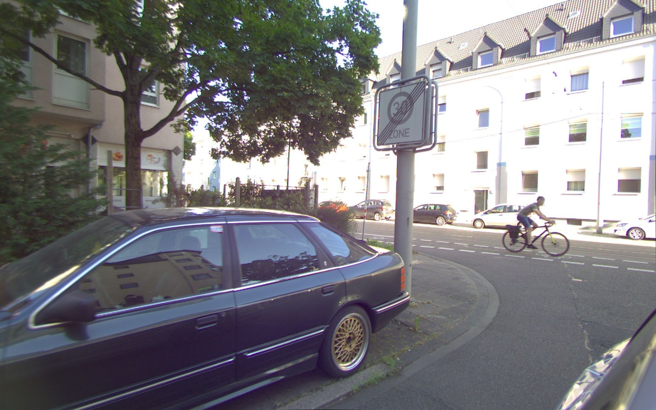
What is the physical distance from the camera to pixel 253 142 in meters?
11.6

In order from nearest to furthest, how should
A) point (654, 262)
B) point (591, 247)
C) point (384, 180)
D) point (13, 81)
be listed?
point (13, 81)
point (654, 262)
point (591, 247)
point (384, 180)

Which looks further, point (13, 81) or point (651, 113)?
point (651, 113)

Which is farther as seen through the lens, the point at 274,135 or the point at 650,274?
the point at 274,135

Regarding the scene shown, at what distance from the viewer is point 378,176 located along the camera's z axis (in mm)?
31072

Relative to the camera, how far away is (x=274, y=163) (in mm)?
43016

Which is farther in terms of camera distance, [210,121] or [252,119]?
[210,121]

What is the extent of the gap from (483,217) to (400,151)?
33.1ft

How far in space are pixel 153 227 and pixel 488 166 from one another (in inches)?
1051

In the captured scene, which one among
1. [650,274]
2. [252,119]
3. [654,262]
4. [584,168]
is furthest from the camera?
[584,168]

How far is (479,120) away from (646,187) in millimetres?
10529

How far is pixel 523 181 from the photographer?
23.3m

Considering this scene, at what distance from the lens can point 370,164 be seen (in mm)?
11392

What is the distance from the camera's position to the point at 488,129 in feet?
81.3

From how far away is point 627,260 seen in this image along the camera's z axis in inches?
357

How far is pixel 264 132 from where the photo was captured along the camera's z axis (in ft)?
35.2

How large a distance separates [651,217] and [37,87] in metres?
23.0

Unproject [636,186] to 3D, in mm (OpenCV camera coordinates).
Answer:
(21000, -968, 22807)

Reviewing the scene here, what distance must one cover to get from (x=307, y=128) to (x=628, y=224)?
18.2m

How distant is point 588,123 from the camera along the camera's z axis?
838 inches

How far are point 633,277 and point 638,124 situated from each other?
18.3 m

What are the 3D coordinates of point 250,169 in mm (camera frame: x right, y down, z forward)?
(-9900, -4154, 46027)

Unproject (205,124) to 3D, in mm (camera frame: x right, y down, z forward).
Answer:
(-3853, -2409, 11082)
